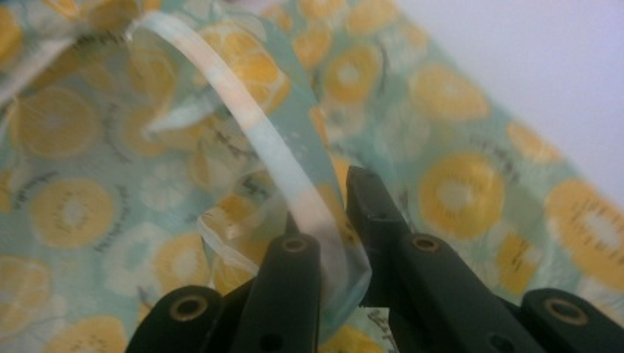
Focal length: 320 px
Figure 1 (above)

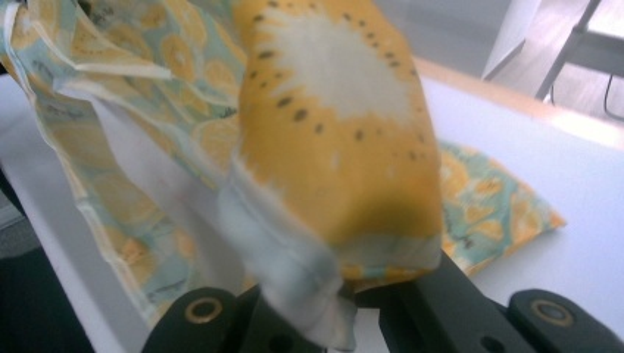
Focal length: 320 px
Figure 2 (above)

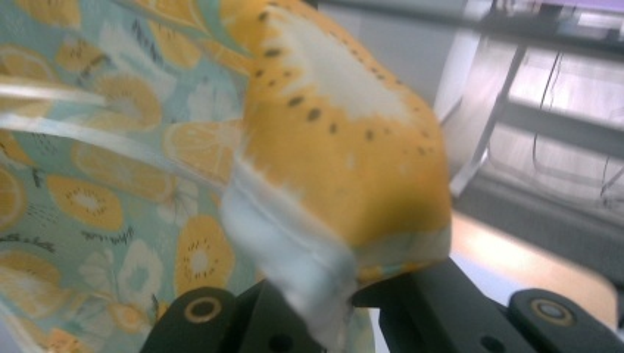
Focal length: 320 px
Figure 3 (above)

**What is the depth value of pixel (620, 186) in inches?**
60.8 in

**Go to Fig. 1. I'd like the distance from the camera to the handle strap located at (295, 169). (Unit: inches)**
3.5 in

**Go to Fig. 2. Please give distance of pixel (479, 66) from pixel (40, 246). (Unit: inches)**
74.3 in

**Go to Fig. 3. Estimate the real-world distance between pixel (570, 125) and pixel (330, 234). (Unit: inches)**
68.3 in

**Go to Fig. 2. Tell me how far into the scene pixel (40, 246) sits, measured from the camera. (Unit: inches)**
11.3 in

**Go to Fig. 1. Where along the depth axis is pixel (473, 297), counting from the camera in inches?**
2.1 in

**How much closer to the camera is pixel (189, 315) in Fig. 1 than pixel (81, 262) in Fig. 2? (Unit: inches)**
8.2 in

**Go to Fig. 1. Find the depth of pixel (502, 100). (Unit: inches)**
8.8 in

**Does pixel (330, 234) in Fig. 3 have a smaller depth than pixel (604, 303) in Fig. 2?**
yes

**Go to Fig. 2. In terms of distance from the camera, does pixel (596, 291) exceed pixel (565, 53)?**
no

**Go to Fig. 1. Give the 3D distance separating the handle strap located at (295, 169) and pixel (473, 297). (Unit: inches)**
2.1 in

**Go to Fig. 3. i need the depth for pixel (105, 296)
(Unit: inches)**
7.8 in

